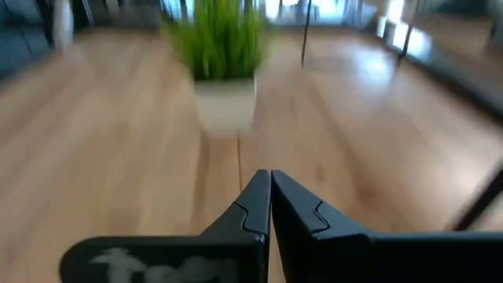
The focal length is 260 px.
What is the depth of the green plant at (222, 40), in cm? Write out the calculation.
Physical span ≈ 8.4 cm
Edges: (174, 40), (261, 40)
Span in the image = 261 - 174 = 87 px
Depth = focal length × physical span / span in the image = 260 × 8.4 / 87 = 25.1 cm
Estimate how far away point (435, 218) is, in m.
0.224
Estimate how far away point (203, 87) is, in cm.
25.0
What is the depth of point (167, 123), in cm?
33.6
